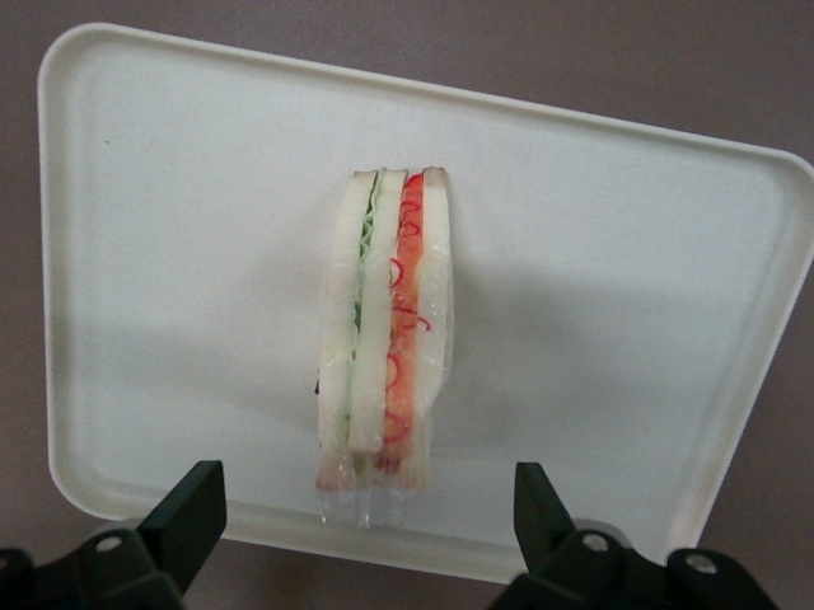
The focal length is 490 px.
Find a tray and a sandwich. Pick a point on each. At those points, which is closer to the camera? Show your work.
Tray: at (164, 191), depth ≈ 24.9 cm
Sandwich: at (387, 331), depth ≈ 18.2 cm
Compare the depths: 18.2 < 24.9
Closer: sandwich
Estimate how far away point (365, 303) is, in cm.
18.6
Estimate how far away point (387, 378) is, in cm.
17.8
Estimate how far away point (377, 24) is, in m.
0.23
